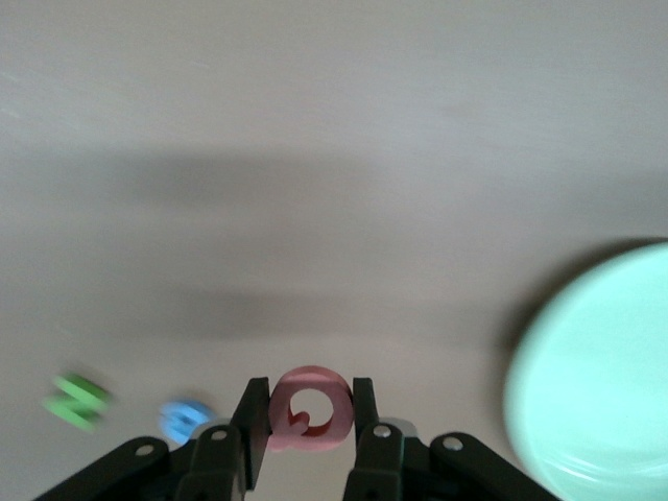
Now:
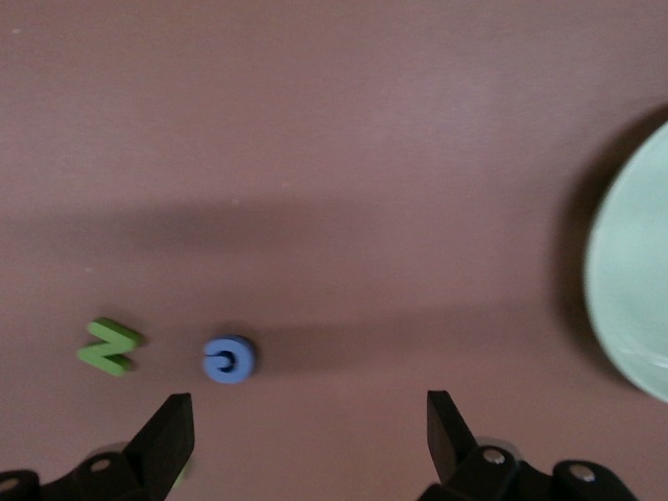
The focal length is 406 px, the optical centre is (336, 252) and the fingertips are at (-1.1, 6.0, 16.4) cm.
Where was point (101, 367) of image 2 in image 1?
[68, 420]
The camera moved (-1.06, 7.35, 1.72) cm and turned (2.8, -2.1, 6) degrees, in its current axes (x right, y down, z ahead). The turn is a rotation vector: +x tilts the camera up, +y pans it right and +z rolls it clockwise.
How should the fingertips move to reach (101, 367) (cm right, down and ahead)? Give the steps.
Same point in image 1: (68, 420)
Lens distortion: small
With the camera's turn undone = (68, 420) rotated by (-2.8, 2.1, -6) degrees = (103, 466)
Disparity in y = 466 - 367 = 99 px
Pixels from centre = 466 - 252 = 214 px
Depth = (focal length × move down - pixels from centre × move ahead) / disparity = (406 × 7.35 - 214 × 1.72) / 99 = (2984.1 - 368.08) / 99 = 2616.02 / 99 = 26.4 cm
Right of the camera ≈ -15.5 cm
Down from the camera ≈ 7.6 cm
From the fingertips = (right, down, depth) - fingertips = (-15.5, 7.6, 26.4) - (-1.1, 6.0, 16.4) = (-14.4, 1.6, 10.0) cm
Between the fingers? no
